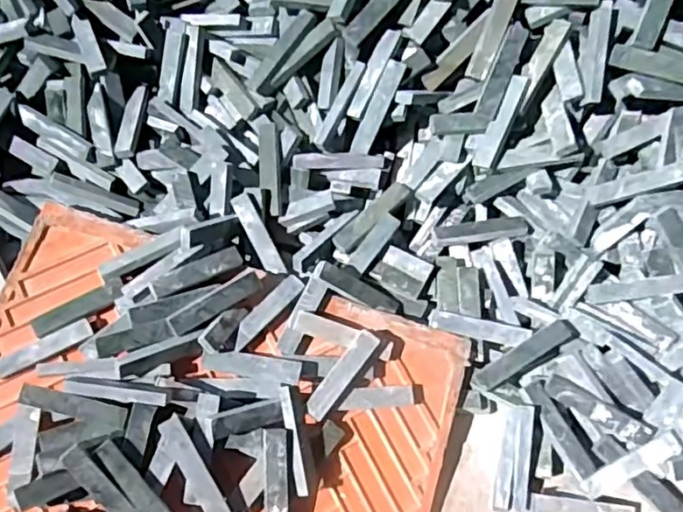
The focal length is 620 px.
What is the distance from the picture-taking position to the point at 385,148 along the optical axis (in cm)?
46.5

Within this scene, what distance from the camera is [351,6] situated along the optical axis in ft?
1.389

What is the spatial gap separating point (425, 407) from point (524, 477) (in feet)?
0.227

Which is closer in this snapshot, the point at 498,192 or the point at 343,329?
the point at 343,329

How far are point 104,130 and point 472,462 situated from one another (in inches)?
13.15

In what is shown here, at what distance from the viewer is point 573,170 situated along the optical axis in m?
0.454

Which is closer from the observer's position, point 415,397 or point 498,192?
point 415,397

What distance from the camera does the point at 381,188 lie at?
447 mm

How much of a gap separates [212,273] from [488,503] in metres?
0.224

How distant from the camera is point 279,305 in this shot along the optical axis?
1.310 ft

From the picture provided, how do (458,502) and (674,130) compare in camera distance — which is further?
(674,130)

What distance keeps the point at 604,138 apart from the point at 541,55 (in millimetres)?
71

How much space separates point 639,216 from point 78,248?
1.203 feet

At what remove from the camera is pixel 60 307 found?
379 millimetres

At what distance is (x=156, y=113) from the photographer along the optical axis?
436mm

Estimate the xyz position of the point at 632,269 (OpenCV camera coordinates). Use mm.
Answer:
(189, 10, 444)

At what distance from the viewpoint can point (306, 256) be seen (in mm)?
416

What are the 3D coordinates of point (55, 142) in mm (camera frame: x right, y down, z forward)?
(-203, -81, 422)

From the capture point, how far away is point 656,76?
418 mm

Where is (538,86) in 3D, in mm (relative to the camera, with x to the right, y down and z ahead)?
(125, -110, 436)

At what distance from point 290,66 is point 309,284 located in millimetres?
151
